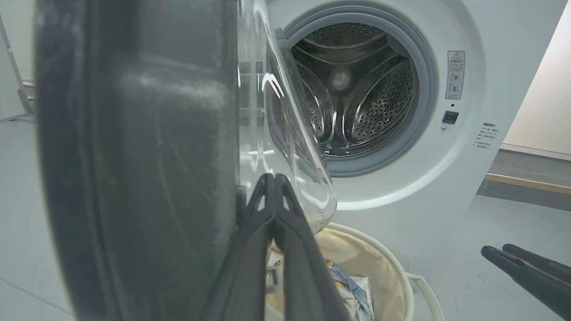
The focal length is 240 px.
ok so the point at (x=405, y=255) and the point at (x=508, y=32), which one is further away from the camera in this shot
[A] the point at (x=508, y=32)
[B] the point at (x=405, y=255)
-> B
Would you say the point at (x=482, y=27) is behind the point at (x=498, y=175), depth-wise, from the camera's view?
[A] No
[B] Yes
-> A
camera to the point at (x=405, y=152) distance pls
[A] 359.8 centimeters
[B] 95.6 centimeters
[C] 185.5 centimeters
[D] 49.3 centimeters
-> D
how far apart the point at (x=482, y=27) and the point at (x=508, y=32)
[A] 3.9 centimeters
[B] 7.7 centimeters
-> A
